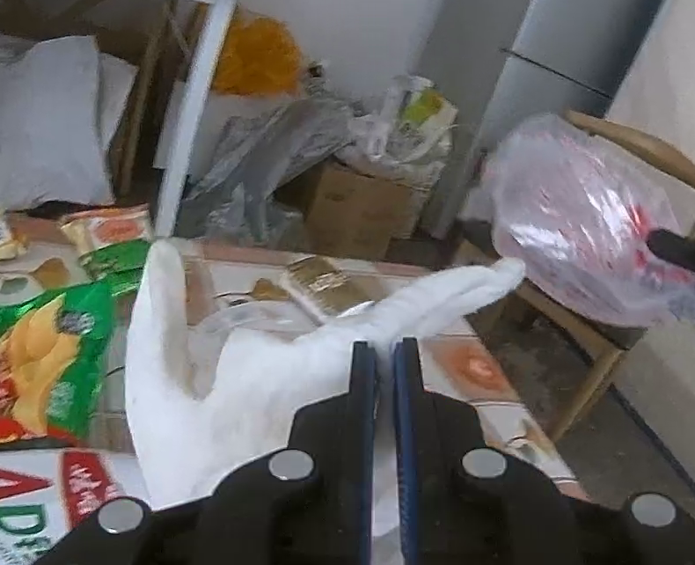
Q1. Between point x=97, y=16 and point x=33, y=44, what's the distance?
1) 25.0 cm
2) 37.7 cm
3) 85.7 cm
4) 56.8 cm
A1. 2

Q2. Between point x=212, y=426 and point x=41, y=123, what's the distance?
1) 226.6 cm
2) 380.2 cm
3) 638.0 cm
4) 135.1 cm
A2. 4

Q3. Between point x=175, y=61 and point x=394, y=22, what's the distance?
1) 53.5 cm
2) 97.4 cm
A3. 2

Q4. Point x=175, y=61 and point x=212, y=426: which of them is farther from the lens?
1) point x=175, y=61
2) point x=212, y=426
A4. 1

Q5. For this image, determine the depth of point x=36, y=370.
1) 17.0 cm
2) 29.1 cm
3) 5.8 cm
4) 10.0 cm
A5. 2

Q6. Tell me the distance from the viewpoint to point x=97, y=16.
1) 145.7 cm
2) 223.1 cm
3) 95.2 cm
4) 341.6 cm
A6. 1

